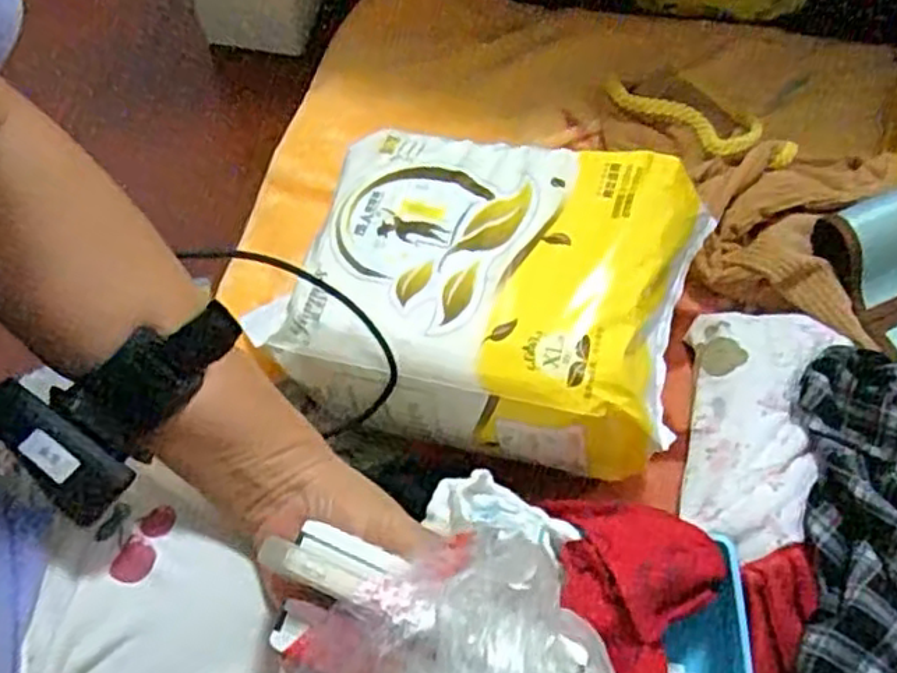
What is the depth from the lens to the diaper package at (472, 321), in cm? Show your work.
Edge pixels: (262, 339), (663, 410)
Real span across the view ≈ 31.2 cm
Span in pixels = √((663 - 262)² + (410 - 339)²) = 407 px
Focal length ≈ 830 px
Depth = focal length × real span / span in pixels = 830 × 31.2 / 407 = 63.6 cm
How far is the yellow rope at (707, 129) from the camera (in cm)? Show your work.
Edge pixels: (607, 97), (797, 151)
Real span across the view ≈ 19.7 cm
Span in pixels = √((797 - 607)² + (151 - 97)²) = 198 px
Depth = focal length × real span / span in pixels = 830 × 19.7 / 198 = 82.6 cm
